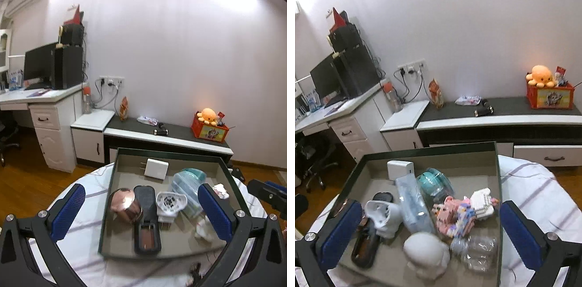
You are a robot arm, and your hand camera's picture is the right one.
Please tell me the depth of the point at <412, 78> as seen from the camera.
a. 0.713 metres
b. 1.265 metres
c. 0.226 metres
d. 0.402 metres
b

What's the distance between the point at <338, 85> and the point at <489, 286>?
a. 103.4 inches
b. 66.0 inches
b

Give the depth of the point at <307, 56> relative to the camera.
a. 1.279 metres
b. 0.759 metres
a

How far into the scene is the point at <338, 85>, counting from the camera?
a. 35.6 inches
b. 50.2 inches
b

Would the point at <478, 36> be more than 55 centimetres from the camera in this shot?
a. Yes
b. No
a

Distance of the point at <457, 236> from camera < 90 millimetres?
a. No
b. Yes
a

